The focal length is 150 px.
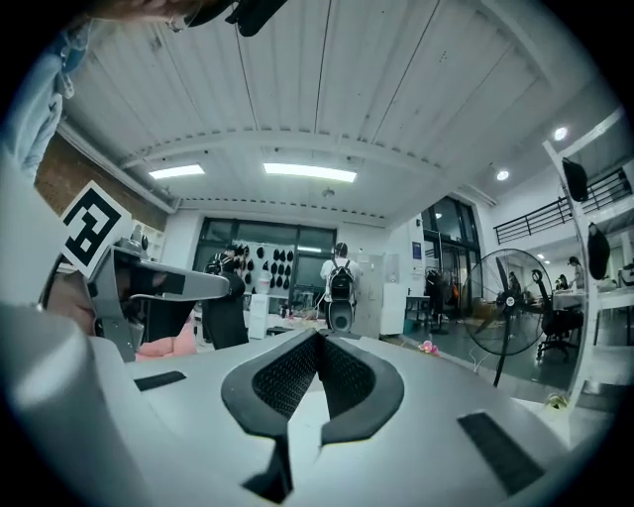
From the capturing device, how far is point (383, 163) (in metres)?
1.86

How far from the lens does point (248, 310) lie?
117.57 inches

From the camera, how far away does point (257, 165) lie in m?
2.12

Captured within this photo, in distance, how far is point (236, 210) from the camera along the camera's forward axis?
3.23 m

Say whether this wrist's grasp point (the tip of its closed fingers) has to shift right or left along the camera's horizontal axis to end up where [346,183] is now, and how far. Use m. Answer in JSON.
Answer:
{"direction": "right", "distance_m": 0.501}

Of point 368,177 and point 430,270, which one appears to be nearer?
point 368,177

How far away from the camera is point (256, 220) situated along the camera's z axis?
3565mm

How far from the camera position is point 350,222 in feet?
11.18

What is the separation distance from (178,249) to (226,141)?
2975mm

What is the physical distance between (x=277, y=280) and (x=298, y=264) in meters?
0.60

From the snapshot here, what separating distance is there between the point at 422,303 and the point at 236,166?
4.82 m

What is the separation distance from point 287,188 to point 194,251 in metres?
2.81

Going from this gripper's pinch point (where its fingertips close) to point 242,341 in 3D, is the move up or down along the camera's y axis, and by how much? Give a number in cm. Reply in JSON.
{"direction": "down", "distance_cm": 57.1}

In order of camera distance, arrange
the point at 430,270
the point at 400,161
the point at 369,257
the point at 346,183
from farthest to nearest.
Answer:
1. the point at 430,270
2. the point at 369,257
3. the point at 346,183
4. the point at 400,161

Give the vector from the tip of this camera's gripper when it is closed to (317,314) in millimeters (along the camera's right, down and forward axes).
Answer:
(-2, 1149, 2856)

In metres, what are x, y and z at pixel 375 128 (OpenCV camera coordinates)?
(0.667, -1.473, 1.348)

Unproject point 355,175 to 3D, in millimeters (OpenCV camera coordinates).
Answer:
(476, -1030, 1753)

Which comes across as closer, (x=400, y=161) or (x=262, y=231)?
(x=400, y=161)

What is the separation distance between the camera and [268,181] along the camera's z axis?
2532 millimetres

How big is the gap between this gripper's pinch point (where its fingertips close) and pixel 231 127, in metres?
2.36

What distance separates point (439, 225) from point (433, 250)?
0.96 metres

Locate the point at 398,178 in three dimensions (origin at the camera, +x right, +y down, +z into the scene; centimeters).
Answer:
(131.0, -125.7, 210.0)

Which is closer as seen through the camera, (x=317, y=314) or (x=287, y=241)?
(x=317, y=314)

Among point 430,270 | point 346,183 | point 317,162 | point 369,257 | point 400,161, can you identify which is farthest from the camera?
point 430,270

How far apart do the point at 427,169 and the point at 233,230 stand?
163.11 inches

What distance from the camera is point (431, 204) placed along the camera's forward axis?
2.16m

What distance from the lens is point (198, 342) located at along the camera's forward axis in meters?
1.75
